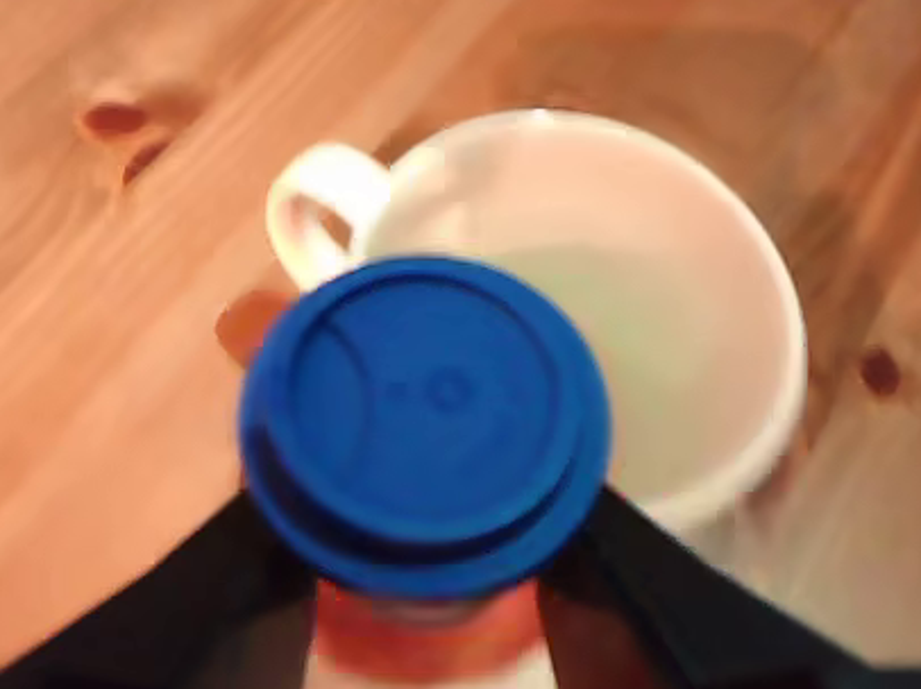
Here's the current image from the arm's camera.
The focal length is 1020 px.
[request] From this vantage point, how far off is the dark blue coffee capsule at 425,415?
[reply] About 3.6 inches.
[request] Wider than 2 inches? I mean the dark blue coffee capsule at 425,415. Yes or no?
[reply] No.
